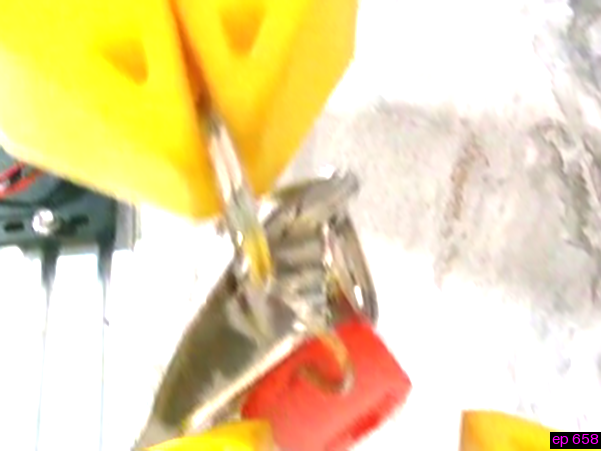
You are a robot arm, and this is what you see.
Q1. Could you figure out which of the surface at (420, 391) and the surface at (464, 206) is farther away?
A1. surface at (464, 206)

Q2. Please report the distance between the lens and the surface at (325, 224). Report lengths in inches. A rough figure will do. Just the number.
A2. 3

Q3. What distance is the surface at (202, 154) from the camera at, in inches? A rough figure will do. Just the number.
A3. 3

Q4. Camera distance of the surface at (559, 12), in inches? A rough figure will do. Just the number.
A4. 21

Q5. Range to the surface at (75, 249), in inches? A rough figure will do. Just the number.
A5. 16

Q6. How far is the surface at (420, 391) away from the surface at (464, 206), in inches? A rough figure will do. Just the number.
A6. 5

